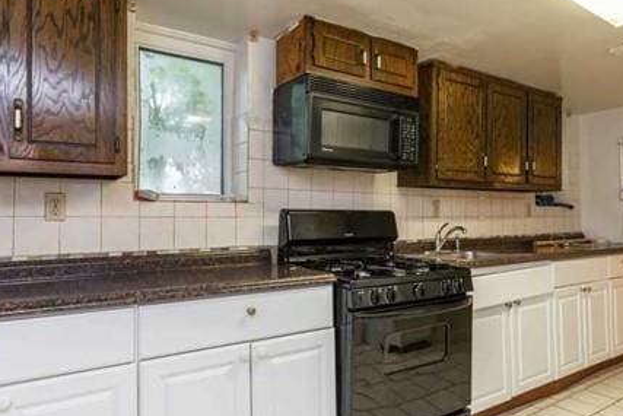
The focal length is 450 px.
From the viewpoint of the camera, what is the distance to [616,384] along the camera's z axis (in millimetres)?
2988

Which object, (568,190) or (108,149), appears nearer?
(108,149)

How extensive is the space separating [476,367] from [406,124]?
1.36 metres

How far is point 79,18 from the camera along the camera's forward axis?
5.57 feet

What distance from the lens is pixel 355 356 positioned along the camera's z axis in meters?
1.78

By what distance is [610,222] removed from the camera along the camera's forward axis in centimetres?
403

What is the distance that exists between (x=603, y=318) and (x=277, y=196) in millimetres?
2506

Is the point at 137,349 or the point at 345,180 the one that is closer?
the point at 137,349

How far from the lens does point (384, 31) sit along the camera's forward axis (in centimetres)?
236

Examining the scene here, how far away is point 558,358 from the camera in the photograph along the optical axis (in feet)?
9.05

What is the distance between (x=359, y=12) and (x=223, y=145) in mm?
967

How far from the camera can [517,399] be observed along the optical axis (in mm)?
2621

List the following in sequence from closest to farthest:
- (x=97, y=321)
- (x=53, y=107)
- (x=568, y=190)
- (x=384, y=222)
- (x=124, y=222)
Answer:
(x=97, y=321), (x=53, y=107), (x=124, y=222), (x=384, y=222), (x=568, y=190)

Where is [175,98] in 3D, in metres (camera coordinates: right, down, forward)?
(-0.70, -0.56, 2.34)

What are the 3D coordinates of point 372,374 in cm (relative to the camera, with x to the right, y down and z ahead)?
(25, 69, 181)

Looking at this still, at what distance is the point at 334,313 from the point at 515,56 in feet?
6.55

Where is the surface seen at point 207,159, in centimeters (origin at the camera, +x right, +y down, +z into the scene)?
(-56, -26, 242)

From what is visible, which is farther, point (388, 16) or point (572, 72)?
point (572, 72)

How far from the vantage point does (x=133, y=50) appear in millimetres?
2192

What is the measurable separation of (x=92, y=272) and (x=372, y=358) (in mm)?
1235

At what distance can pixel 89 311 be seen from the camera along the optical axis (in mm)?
1361

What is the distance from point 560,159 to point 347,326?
2.71 m

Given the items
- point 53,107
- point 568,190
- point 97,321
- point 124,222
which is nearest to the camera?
point 97,321
